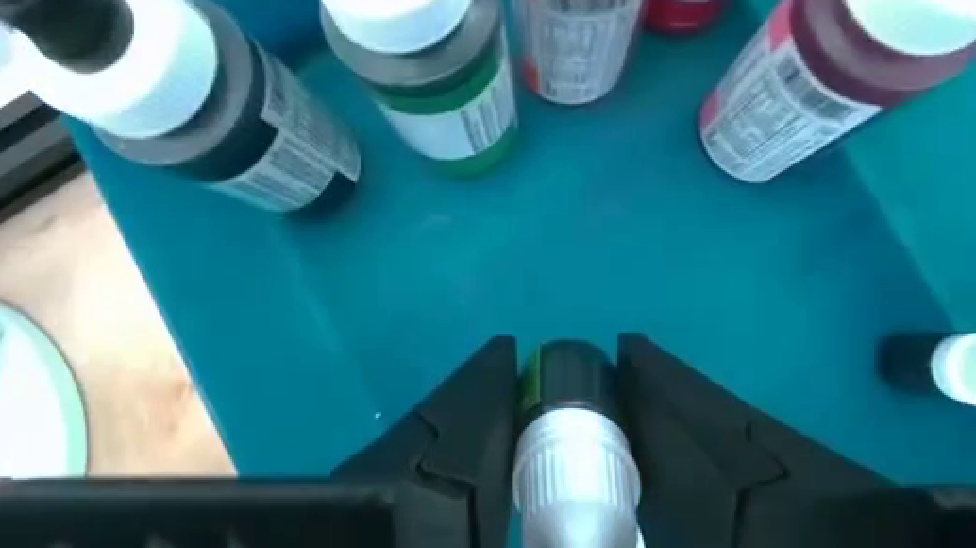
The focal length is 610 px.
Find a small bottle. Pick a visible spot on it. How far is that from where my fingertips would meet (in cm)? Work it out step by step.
Where the fingertips would meet: pixel (572, 367), depth ≈ 11.0 cm
Small bottle: pixel (136, 57), depth ≈ 9.5 cm
Forward = object depth - fingertip depth = 9.5 - 11.0 = -1.5 cm
Right of the fingertips ≈ -6.9 cm
Down from the fingertips ≈ -5.1 cm
Distance = sqrt(forward^2 + right^2 + down^2) = sqrt((-1.5)^2 + (-6.9)^2 + (-5.1)^2) = 8.7 cm
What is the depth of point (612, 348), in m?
0.19
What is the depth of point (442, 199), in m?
0.19
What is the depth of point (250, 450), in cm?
13.4
